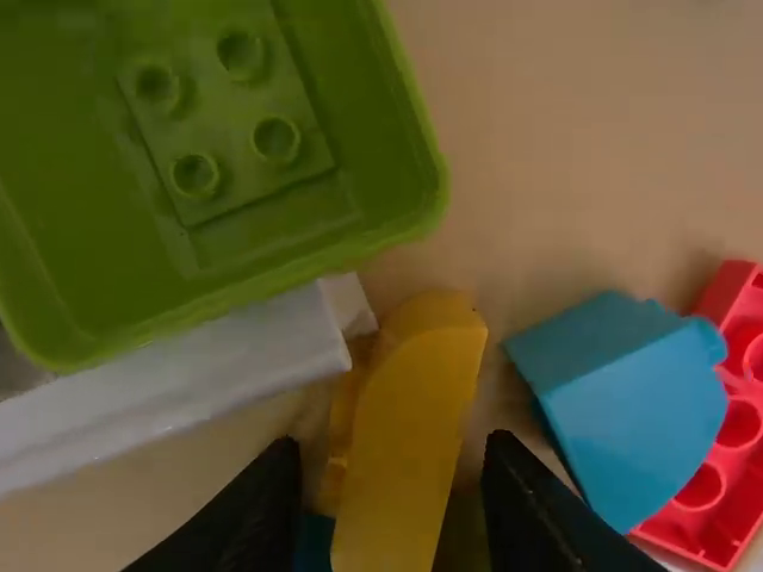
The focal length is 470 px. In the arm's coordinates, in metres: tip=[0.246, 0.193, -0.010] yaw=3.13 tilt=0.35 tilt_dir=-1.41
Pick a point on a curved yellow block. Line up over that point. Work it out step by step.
Curved yellow block: pixel (411, 417)
Spot straight below the gripper: (394, 459)
Error right in the image ≈ 0.004 m
Error up in the image ≈ 0.013 m
Image right, in the arm's axes = (cos(yaw), sin(yaw)) = (cos(3.13), sin(3.13)) = (-1.000, 0.012)
Image up, in the arm's axes = (-sin(yaw), cos(yaw)) = (-0.012, -1.000)
Move = error right * image right + error up * image up = 0.004 * (-1.000, 0.012) + 0.013 * (-0.012, -1.000) = (-0.004, -0.013) m
Target = tip + move = (0.246, 0.193) + (-0.004, -0.013) = (0.242, 0.180) m
Length of the move = sqrt((-0.004)^2 + (-0.013)^2) = 0.014 m
Lined up to begin with (within 0.02 m)? 0.014 < 0.02, so yes
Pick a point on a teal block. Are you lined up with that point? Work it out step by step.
Teal block: pixel (626, 399)
Spot straight below the gripper: (394, 459)
Error right in the image ≈ 0.041 m
Error up in the image ≈ 0.016 m
Image right, in the arm's axes = (cos(yaw), sin(yaw)) = (cos(3.13), sin(3.13)) = (-1.000, 0.012)
Image up, in the arm's axes = (-sin(yaw), cos(yaw)) = (-0.012, -1.000)
Move = error right * image right + error up * image up = 0.041 * (-1.000, 0.012) + 0.016 * (-0.012, -1.000) = (-0.041, -0.016) m
Target = tip + move = (0.246, 0.193) + (-0.041, -0.016) = (0.205, 0.177) m
Length of the move = sqrt((-0.041)^2 + (-0.016)^2) = 0.044 m
Lined up (within 0.02 m)? 0.044 >= 0.02, so no
